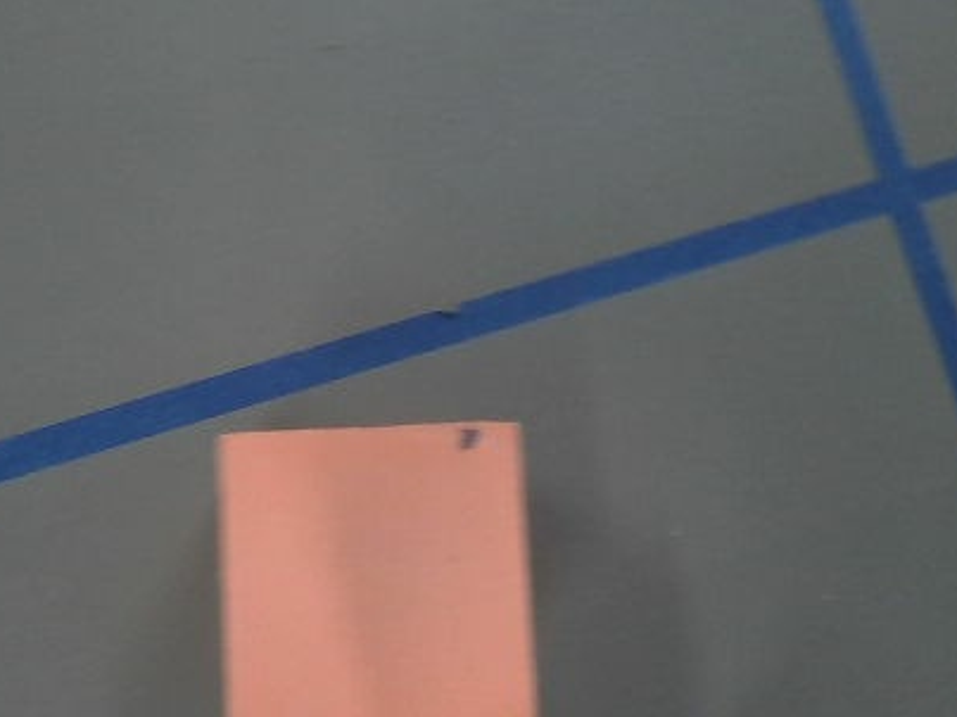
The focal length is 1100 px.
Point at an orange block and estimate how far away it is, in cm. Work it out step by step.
Location: (378, 611)
Endpoints: (224, 593), (528, 578)
Apparent size = √((528 - 224)² + (593 - 578)²) = 304 px
Actual size ≈ 6.0 cm
Distance = focal length · actual size / apparent size = 1100 · 6.0 / 304 = 21.7 cm
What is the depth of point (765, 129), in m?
0.30
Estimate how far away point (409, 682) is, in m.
0.21
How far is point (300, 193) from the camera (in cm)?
28.5
